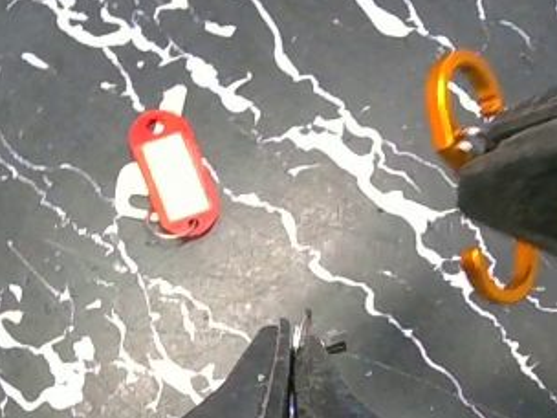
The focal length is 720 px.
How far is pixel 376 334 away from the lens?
25.3 cm

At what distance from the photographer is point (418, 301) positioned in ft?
0.845

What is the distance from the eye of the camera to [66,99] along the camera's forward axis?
266 millimetres

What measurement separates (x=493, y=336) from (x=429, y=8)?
13.2 cm

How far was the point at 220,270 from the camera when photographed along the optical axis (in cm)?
25.4

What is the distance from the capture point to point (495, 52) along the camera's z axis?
289mm

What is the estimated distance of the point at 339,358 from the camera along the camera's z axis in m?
0.249

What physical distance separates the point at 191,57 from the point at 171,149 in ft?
0.129

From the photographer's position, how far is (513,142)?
0.127m

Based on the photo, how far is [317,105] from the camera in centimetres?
27.5

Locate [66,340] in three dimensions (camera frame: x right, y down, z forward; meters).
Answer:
(-0.071, 0.044, 0.242)

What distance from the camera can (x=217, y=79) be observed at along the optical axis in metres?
0.274

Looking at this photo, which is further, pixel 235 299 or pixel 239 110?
pixel 239 110

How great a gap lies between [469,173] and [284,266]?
0.131 meters

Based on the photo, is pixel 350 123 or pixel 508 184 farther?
pixel 350 123

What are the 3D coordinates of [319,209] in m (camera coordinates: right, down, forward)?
(0.015, 0.001, 0.263)

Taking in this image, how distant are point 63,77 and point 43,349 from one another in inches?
3.88

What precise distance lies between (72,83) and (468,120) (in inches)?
5.88

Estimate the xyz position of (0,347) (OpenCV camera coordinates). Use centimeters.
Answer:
(-9.3, 4.6, 23.9)

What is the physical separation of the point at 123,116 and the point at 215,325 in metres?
0.083

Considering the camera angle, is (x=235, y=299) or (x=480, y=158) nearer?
(x=480, y=158)

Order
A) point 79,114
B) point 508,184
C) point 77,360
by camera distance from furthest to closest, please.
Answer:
point 79,114
point 77,360
point 508,184

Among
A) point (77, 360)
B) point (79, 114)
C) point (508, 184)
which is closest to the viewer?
point (508, 184)
